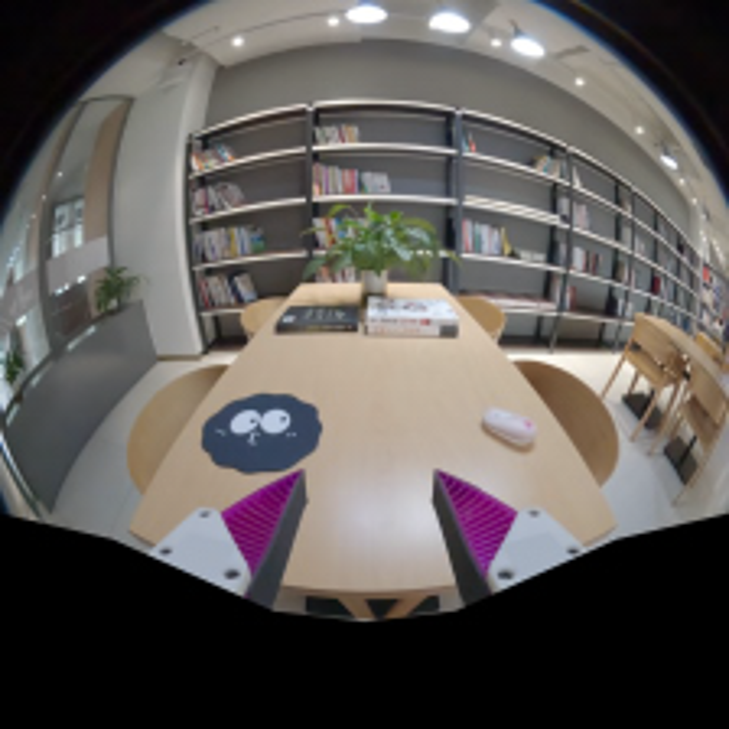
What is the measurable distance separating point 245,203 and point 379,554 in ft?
8.502

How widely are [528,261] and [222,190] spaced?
263.9cm

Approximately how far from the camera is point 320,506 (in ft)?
1.082

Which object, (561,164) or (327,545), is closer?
(327,545)

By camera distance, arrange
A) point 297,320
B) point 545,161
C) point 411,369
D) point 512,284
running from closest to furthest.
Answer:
1. point 411,369
2. point 297,320
3. point 545,161
4. point 512,284

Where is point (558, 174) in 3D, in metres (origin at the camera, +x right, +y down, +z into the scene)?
(1.740, -1.707, 1.633)

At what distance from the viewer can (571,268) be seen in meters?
2.047

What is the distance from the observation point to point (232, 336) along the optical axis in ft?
8.900

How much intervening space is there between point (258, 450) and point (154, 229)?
2.489 meters

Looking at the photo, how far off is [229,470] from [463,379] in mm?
491

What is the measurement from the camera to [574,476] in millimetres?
332

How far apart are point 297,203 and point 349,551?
215.9cm

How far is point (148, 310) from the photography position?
6.849 feet

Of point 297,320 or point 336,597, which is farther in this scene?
point 297,320

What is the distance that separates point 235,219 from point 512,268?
257.7 centimetres

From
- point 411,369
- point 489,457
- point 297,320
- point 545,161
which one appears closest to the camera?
point 489,457

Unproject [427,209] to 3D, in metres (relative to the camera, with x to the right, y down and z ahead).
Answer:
(0.525, -1.284, 2.096)

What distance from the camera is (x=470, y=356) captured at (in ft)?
2.269

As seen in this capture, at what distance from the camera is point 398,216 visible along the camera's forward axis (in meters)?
0.934

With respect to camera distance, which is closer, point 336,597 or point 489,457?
point 336,597

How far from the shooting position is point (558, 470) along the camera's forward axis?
1.153 feet

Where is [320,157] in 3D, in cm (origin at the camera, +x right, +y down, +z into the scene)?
(-36.4, -168.0, 185.6)

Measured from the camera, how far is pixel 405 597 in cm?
23.9
